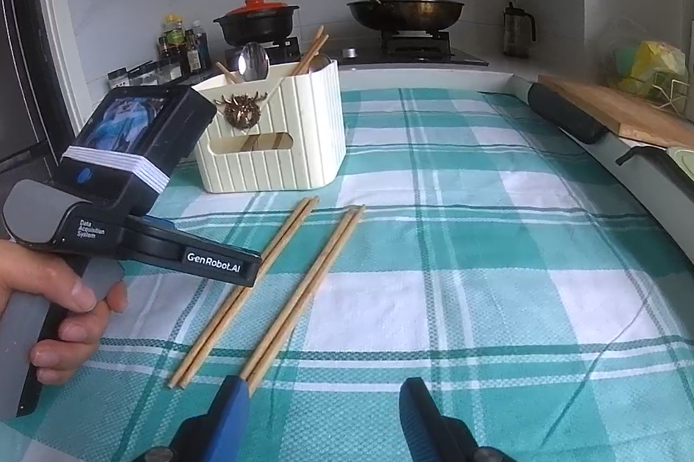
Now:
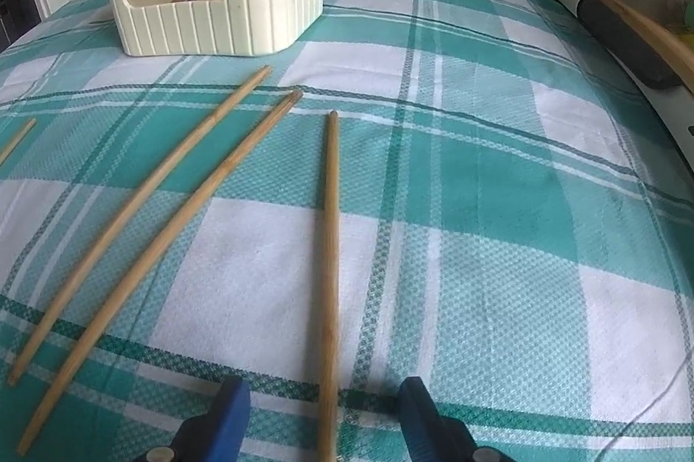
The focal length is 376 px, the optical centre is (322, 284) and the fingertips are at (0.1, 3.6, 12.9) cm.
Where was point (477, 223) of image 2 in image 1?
[480, 262]
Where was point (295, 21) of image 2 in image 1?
[335, 161]
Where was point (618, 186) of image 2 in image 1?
[570, 221]
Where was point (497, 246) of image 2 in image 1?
[494, 271]
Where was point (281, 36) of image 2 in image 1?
[328, 173]
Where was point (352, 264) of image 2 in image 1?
[415, 294]
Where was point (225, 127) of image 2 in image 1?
[312, 235]
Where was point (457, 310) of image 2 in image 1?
[478, 304]
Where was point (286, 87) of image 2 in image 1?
[342, 207]
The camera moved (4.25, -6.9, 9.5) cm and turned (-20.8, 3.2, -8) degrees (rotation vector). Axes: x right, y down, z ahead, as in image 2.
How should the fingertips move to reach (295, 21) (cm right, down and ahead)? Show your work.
Same point in image 1: (335, 161)
Lens distortion: too large to triangulate
Depth by eye ≈ 23.2 cm
Right of the camera ≈ -2.0 cm
Down from the camera ≈ -19.9 cm
From the fingertips = (right, down, depth) - fingertips = (-2.0, -19.9, 23.2) - (0.1, 3.6, 12.9) = (-2.1, -23.5, 10.3) cm
Between the fingers? no
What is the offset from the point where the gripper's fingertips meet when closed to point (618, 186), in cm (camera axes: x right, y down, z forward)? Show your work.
Same point in image 1: (570, 221)
Lens distortion: too large to triangulate
Depth by eye ≈ 18.2 cm
Right of the camera ≈ 19.4 cm
Down from the camera ≈ -6.4 cm
From the fingertips = (right, down, depth) - fingertips = (19.4, -6.4, 18.2) - (0.1, 3.6, 12.9) = (19.3, -10.0, 5.3) cm
Between the fingers? no
